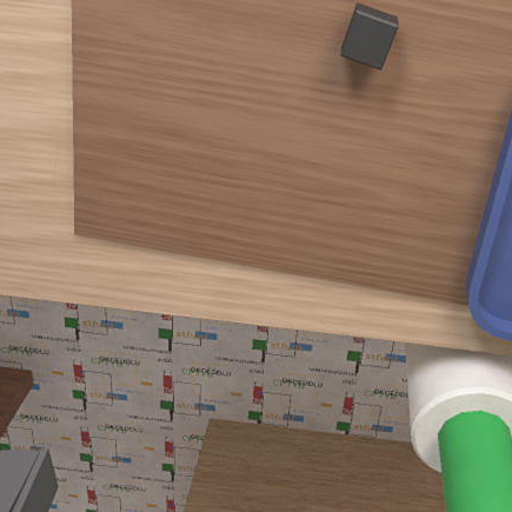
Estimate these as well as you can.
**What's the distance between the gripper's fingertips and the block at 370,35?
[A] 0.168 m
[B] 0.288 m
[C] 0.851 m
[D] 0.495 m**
[B] 0.288 m

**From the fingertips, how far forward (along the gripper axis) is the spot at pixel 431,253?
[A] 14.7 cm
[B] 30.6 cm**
[B] 30.6 cm

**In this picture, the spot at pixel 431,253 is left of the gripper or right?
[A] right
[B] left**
[A] right

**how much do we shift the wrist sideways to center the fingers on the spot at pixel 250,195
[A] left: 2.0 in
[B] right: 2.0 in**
[A] left: 2.0 in

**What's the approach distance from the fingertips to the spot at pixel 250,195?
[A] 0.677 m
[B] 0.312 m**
[B] 0.312 m

